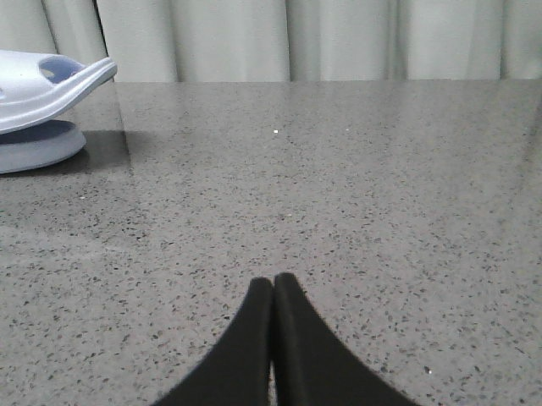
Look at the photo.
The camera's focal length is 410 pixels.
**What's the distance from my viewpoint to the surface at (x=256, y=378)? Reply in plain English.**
I'd estimate 68mm.

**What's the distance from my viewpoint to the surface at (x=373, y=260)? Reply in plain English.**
I'd estimate 238mm.

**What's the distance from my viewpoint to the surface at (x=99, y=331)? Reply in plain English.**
I'd estimate 197mm.

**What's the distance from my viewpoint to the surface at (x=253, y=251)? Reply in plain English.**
I'd estimate 248mm.

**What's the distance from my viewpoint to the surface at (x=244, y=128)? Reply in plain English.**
I'd estimate 438mm.

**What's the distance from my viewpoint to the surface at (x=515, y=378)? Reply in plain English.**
I'd estimate 169mm.

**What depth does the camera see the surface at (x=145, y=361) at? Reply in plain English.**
Roughly 181mm.

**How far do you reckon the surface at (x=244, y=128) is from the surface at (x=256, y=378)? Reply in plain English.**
Roughly 385mm in a straight line.

